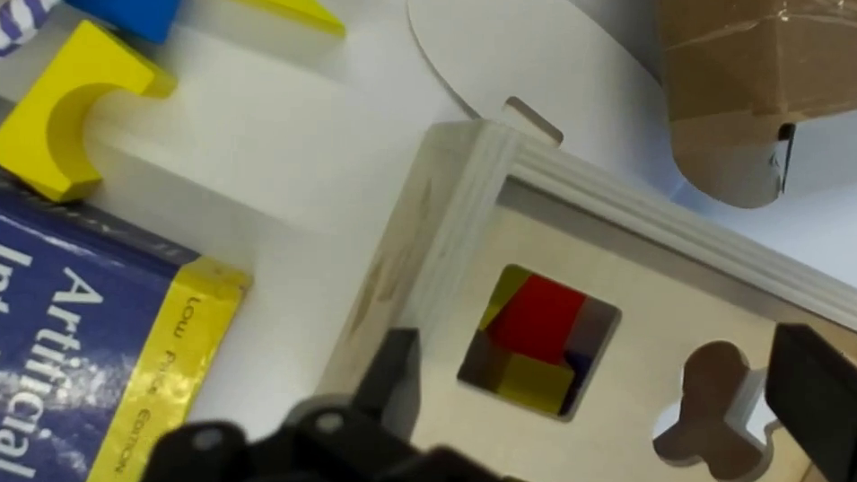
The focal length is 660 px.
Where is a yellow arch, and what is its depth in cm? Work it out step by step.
Position in the image: (71, 109)
Edge pixels: (28, 183), (132, 48)
Span in the image = √((132 − 28)² + (183 − 48)²) = 170 px
Actual span ≈ 6.1 cm
Distance from the camera = focal length × actual span / span in the image = 660 × 6.1 / 170 = 23.7 cm
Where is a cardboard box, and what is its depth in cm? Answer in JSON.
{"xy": [837, 29], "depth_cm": 25.0}
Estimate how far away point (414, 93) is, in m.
0.279
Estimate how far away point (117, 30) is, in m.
0.252
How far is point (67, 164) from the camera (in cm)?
24.3
